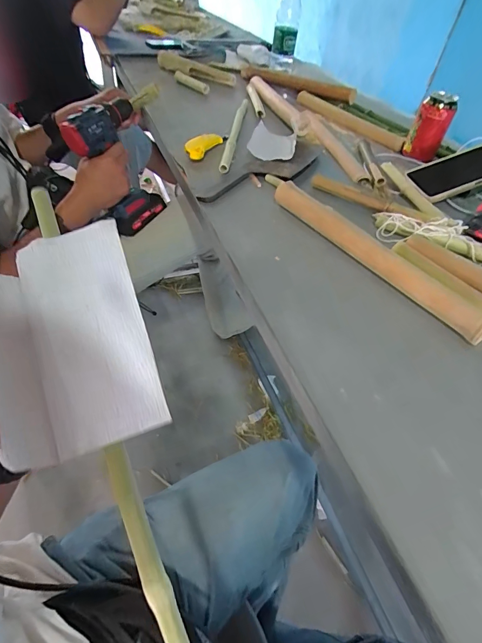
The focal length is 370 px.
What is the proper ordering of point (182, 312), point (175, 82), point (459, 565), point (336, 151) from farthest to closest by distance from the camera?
point (182, 312) → point (175, 82) → point (336, 151) → point (459, 565)

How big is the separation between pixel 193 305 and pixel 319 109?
807 mm

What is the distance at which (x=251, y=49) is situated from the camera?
1008 mm

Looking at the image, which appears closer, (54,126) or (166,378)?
(54,126)

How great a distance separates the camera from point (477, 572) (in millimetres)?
253

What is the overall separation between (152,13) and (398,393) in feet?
5.149

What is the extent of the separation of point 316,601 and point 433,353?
79.3cm

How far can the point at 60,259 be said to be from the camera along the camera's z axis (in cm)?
28.1

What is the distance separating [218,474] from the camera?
547 mm

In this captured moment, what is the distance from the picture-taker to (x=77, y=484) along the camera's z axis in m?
1.170

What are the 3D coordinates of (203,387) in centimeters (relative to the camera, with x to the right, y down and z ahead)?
(-13.0, 22.8, 127.0)

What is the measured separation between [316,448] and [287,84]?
3.298 feet

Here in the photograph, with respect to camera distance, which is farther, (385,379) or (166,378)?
(166,378)

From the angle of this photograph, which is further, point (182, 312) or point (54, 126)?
point (182, 312)

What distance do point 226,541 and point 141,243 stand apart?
1.861ft

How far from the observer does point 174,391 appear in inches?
49.41

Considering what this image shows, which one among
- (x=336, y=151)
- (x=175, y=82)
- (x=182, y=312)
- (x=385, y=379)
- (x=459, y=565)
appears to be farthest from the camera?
(x=182, y=312)

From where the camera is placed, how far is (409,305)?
42.3cm

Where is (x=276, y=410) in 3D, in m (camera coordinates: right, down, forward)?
(0.118, 0.297, 1.223)

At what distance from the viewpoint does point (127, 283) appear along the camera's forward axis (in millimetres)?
266

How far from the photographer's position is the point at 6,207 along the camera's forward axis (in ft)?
2.187

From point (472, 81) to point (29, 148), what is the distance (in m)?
1.441

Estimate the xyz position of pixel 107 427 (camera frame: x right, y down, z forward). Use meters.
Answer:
(-0.087, 0.069, 0.239)
